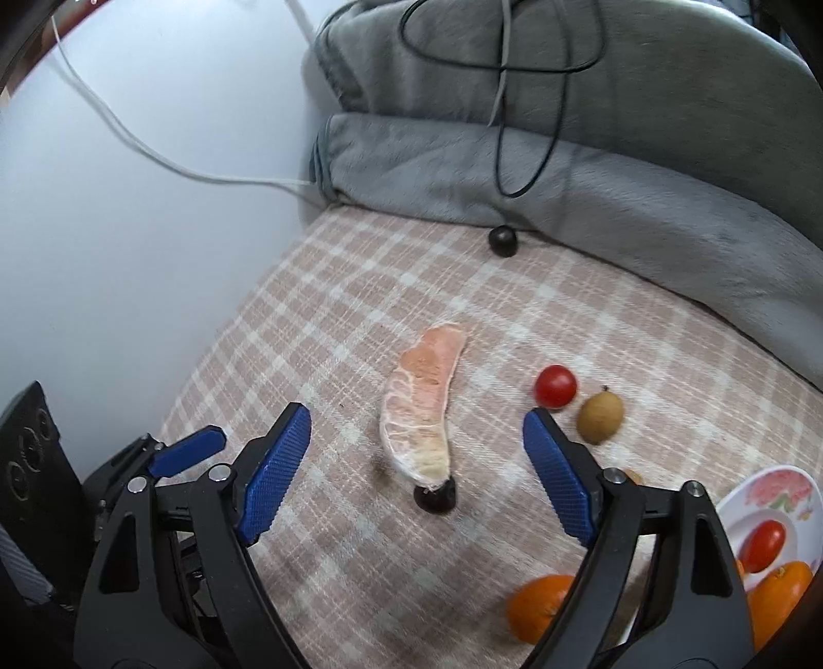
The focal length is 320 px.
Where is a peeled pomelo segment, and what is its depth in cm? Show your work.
Pixel: (422, 411)
Endpoints: (382, 399), (446, 407)
Apparent size = √((446 − 382)² + (407 − 399)²) = 64 px
Actual size ≈ 3.7 cm
Distance = focal length × actual size ÷ apparent size = 320 × 3.7 ÷ 64 = 18.5 cm
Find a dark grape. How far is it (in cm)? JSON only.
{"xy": [435, 496], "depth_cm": 14.7}
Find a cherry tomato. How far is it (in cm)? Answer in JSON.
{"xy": [556, 386], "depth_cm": 15.6}
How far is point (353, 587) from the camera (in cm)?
13.9
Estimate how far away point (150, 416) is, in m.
0.265
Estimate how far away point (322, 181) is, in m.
0.316
